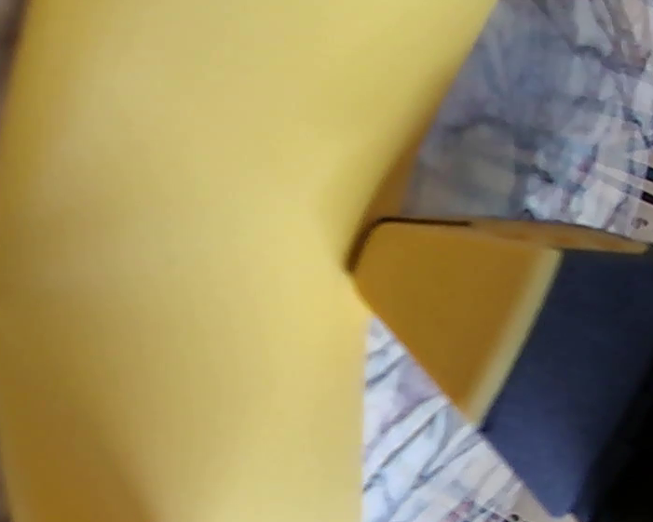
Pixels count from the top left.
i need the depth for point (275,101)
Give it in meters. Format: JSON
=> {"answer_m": 0.082}
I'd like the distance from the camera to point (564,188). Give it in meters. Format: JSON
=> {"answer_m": 0.264}
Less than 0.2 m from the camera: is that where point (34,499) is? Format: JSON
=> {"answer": true}
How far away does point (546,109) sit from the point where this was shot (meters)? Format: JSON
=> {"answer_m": 0.207}
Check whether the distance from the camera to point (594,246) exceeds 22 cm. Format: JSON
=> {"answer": false}
